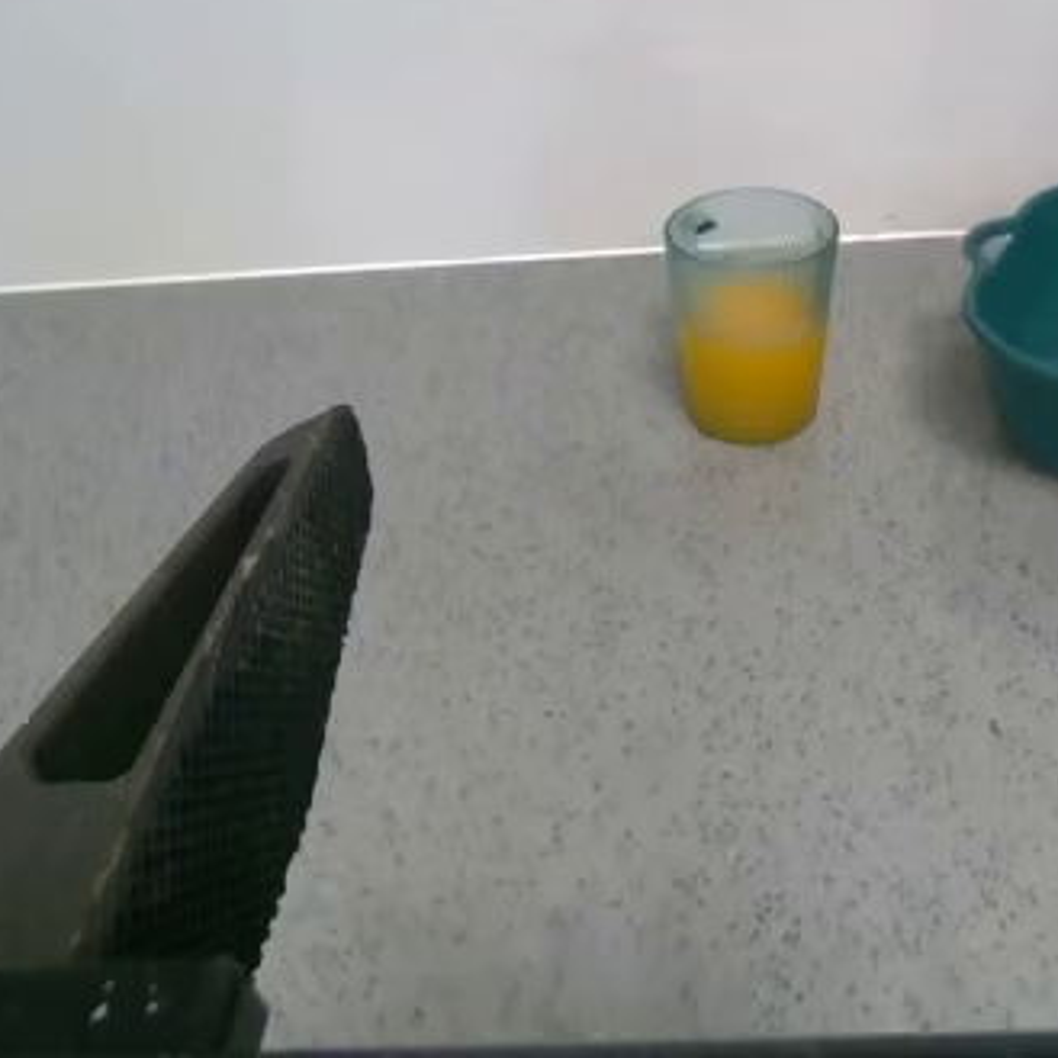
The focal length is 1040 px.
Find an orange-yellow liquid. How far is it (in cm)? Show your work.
Location: (750, 339)
Endpoints: (683, 358), (821, 358)
Apparent span = 821 - 683 = 138 px
Actual span ≈ 6.9 cm
Depth = focal length * actual span / apparent span = 1040 * 6.9 / 138 = 52.0 cm
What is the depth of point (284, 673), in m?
0.10
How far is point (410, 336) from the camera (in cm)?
64.1
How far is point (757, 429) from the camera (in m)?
0.54
